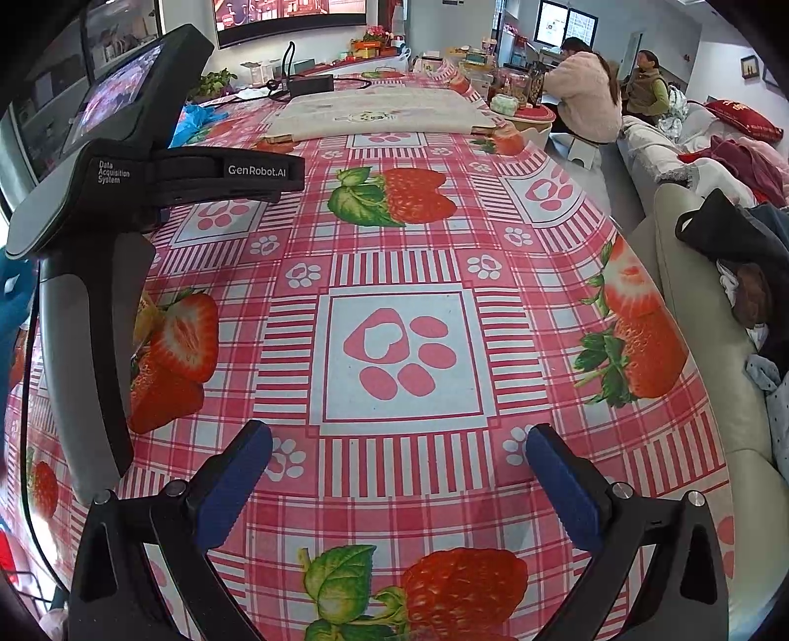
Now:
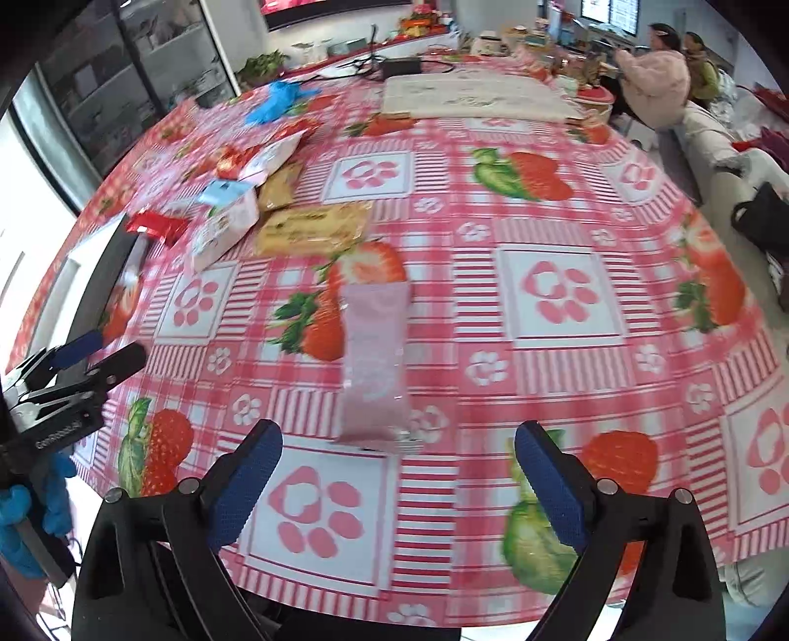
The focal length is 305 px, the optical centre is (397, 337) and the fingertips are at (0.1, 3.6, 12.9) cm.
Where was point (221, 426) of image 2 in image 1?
[73, 486]
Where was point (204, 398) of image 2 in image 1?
[64, 457]
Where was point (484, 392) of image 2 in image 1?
[275, 489]
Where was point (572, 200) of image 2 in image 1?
[451, 220]
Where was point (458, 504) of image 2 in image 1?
[247, 608]
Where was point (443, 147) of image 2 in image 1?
[311, 171]
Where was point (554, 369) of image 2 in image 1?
[371, 464]
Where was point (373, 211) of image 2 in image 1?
[209, 256]
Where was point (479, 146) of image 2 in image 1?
[352, 165]
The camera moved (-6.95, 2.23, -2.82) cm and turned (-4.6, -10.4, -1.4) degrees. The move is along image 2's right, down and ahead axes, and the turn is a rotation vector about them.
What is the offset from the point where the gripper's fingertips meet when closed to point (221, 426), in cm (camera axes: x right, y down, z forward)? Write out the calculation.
Match in image 1: (73, 486)
Lens distortion: too large to triangulate
Depth by eye ≈ 14.4 cm
Right of the camera ≈ -9.8 cm
Down from the camera ≈ 5.0 cm
Offset = (right, down, depth) - fingertips = (-9.8, 5.0, 14.4) - (0.1, 3.6, 12.9) = (-9.9, 1.4, 1.5) cm
Between the fingers? no
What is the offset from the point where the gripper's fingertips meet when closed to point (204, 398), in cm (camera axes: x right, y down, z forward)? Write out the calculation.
Match in image 1: (64, 457)
Lens distortion: too large to triangulate
Depth by eye ≈ 15.3 cm
Right of the camera ≈ -11.5 cm
Down from the camera ≈ 3.7 cm
Offset = (right, down, depth) - fingertips = (-11.5, 3.7, 15.3) - (0.1, 3.6, 12.9) = (-11.6, 0.1, 2.4) cm
Between the fingers? no
